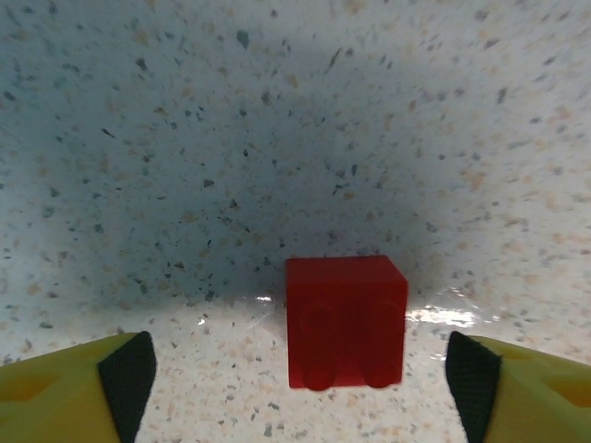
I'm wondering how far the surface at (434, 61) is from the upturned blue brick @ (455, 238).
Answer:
I don't see the upturned blue brick anywhere in the frame.
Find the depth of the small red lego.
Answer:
Estimated at 9.2 cm.
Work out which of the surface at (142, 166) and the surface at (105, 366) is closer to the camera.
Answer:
The surface at (105, 366) is closer.
